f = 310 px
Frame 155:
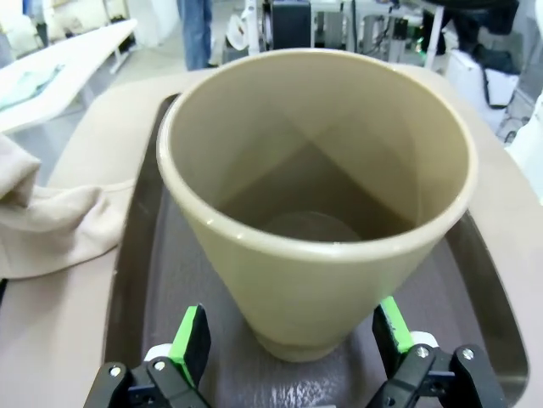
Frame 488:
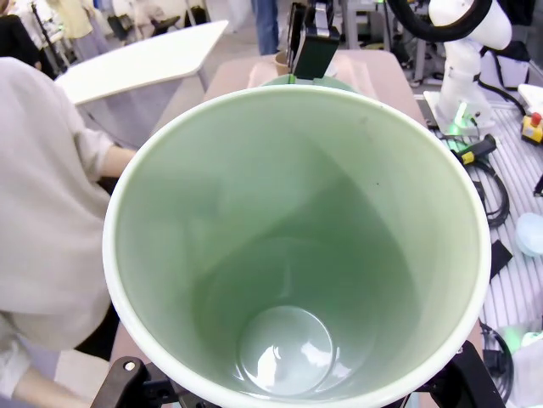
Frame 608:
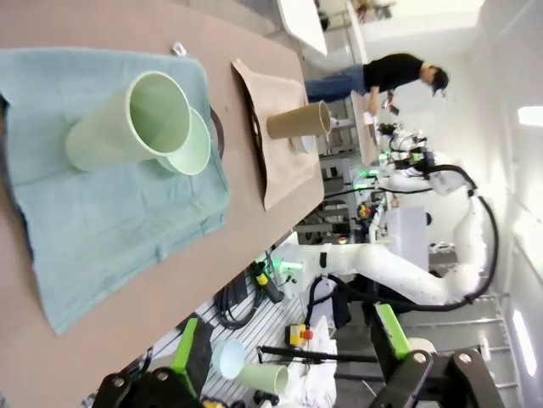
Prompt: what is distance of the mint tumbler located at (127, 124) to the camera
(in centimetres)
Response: Its depth is about 24.2 cm.

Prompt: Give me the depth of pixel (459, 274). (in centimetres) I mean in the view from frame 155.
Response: That's 21.8 cm.

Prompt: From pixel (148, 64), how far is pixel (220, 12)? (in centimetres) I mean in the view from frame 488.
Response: Close to 307.4 cm.

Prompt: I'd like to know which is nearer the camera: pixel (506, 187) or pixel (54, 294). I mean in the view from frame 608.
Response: It's pixel (54, 294).

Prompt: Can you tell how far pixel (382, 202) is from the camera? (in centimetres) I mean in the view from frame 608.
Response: It's roughly 292.8 cm from the lens.

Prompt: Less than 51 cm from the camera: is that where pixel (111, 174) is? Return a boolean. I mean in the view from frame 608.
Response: True

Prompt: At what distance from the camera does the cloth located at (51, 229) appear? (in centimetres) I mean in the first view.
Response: It's roughly 23.7 cm from the lens.

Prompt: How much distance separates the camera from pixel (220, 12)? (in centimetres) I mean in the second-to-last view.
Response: About 357.8 cm from the camera.

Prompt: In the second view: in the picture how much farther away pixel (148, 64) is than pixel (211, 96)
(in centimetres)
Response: Roughly 38.4 cm farther from the camera.

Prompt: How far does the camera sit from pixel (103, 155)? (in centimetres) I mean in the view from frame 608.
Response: Approximately 28.9 cm.

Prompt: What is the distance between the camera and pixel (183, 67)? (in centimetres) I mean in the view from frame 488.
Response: Maybe 112.4 cm.

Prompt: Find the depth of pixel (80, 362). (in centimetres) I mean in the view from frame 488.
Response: The depth is 127.3 cm.

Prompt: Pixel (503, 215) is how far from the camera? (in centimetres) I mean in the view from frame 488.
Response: Pixel (503, 215) sits about 61.9 cm away.

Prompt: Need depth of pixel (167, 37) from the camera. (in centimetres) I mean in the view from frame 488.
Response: About 143.5 cm.

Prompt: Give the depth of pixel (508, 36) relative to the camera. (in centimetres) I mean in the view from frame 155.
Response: Depth: 158.3 cm.

